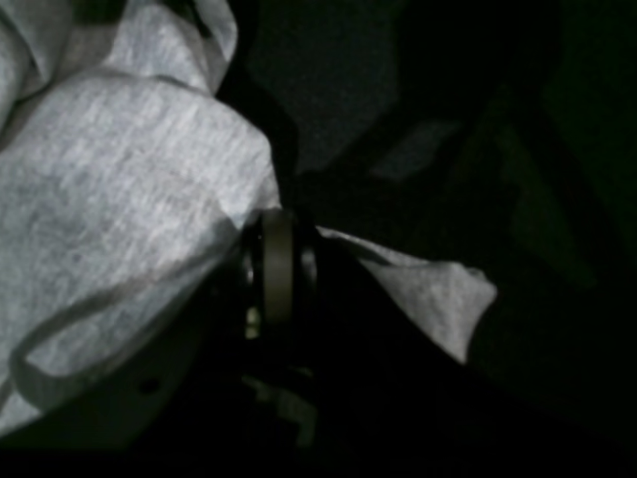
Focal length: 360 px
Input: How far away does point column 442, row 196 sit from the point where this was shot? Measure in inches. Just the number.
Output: 4.4
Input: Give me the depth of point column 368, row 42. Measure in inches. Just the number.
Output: 4.4
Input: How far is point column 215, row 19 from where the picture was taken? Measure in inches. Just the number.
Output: 4.5
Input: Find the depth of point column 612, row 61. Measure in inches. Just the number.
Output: 4.1
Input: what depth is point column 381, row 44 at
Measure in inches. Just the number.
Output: 4.4
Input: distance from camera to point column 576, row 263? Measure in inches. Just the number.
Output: 4.4
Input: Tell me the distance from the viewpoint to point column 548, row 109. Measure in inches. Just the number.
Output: 4.2
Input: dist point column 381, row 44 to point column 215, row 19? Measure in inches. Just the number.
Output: 2.1
